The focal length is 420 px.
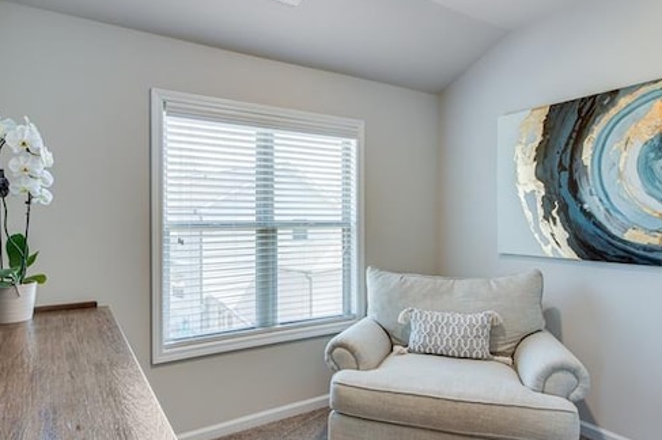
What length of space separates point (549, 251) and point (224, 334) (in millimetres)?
2048

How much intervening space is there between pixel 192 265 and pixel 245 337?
0.54m

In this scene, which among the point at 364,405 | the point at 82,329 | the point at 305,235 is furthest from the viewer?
the point at 305,235

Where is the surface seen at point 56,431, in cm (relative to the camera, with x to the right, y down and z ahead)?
(-52, 40, 82)

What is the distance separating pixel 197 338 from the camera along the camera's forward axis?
245 cm

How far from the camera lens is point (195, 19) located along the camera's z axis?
228 cm

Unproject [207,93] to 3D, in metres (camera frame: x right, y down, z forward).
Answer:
(-0.70, -0.72, 2.47)

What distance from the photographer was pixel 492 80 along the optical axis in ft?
9.71

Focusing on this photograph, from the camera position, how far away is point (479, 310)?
2.43 meters

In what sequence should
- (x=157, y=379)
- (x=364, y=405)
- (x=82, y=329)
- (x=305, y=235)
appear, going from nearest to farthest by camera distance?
(x=82, y=329) → (x=364, y=405) → (x=157, y=379) → (x=305, y=235)

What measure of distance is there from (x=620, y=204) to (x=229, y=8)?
2.32 m

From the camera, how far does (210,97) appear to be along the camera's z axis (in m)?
2.47

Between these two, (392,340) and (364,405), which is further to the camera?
(392,340)

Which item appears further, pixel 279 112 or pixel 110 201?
pixel 279 112

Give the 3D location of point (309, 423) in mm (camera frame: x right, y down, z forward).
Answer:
(-133, 1281, 2643)

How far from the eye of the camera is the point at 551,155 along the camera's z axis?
2.56 meters

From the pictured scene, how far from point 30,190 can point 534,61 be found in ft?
9.15

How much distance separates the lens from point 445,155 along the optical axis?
3.35 m

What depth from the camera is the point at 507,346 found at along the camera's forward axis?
93.0 inches

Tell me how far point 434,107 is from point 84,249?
8.59ft

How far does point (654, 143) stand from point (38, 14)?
10.0ft

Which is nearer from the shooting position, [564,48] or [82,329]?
[82,329]

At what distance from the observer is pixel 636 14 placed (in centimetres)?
220
